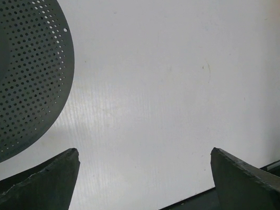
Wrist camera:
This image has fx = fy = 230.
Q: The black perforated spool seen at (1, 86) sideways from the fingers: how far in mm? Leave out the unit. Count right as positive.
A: -122
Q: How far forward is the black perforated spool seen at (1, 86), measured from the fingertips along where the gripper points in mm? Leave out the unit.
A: 64
